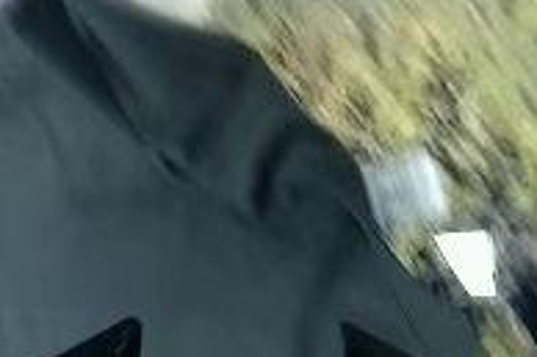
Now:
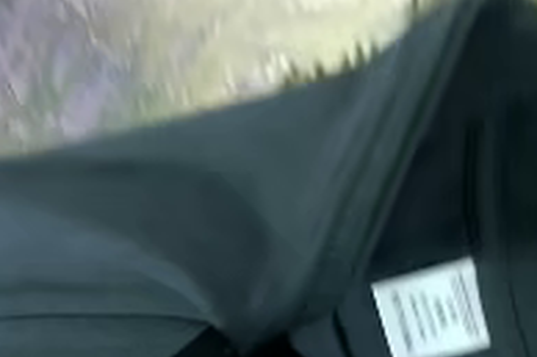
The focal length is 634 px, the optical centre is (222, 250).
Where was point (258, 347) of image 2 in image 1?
on the gripper
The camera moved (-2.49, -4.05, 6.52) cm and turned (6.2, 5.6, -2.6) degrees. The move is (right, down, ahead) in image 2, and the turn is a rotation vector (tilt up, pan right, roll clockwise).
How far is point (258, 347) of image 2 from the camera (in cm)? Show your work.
Same point in image 1: it moves with the camera, so can't triangulate
Depth ≈ 14.6 cm
